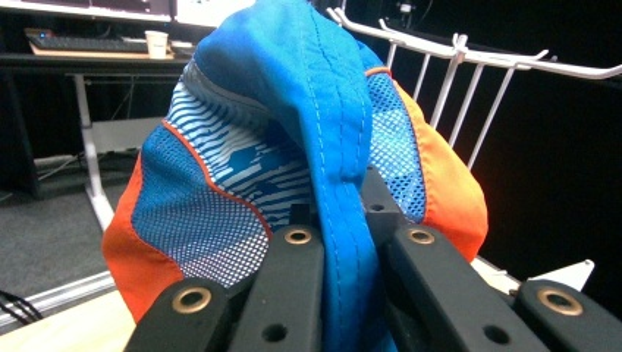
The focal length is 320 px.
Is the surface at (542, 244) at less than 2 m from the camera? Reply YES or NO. YES
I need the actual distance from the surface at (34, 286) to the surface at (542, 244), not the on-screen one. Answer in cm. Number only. 177.1
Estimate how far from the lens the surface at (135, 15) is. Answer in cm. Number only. 125.9
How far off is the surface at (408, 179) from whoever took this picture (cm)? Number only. 11.2
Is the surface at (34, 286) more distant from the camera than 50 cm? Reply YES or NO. YES
